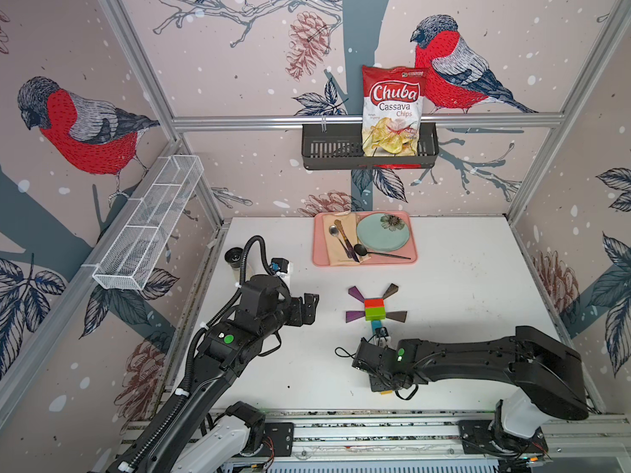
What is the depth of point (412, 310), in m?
0.97
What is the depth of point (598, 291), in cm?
85.4
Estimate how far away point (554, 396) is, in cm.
43.2
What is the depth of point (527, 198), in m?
1.17
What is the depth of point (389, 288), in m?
0.99
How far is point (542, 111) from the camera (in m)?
0.94
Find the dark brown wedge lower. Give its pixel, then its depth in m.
(392, 288), 0.992 m
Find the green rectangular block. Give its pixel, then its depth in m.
(373, 313), 0.944 m
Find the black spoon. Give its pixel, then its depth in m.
(359, 249), 1.115 m
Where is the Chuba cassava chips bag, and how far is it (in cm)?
(392, 108), 85.3 cm
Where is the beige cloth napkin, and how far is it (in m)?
(341, 229), 1.186 m
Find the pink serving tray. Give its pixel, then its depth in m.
(408, 253), 1.119 m
